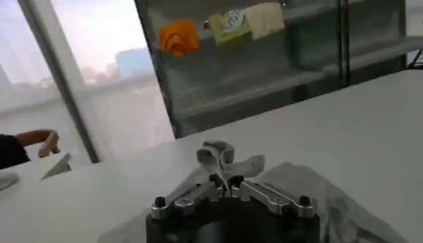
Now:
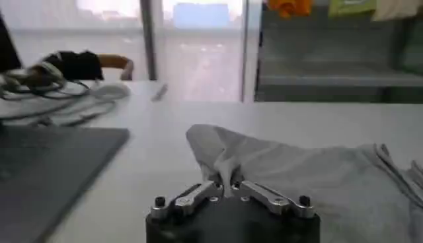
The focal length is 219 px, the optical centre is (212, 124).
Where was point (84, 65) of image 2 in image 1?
[0, 151]
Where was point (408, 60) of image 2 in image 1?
[302, 59]
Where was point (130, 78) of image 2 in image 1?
[55, 150]
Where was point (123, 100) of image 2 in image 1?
[10, 189]
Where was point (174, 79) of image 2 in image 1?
[110, 134]
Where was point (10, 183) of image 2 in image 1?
out of view
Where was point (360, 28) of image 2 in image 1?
[257, 44]
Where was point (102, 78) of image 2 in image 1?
[27, 159]
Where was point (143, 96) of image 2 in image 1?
[35, 176]
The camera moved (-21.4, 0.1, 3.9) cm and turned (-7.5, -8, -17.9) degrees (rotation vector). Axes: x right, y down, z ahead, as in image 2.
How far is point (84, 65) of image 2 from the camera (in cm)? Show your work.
In image 1: (0, 151)
Lens distortion: small
Corrected for the turn = (0, 151) rotated by (7.5, 8, 17.9) degrees = (56, 66)
Disparity in x = 56 - 84 = -28 px
Pixels from centre = 56 - 212 = -156 px
Depth = (focal length * move right - pixels from centre * move ahead) / disparity = (219 * (-21.4) - (-156) * 3.9) / (-28) = (-4686.6 - (-608.4)) / (-28) = -4078.2 / (-28) = 145.7 cm
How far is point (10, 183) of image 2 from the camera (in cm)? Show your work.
In image 1: out of view, so can't triangulate
Estimated depth: about 27.7 cm
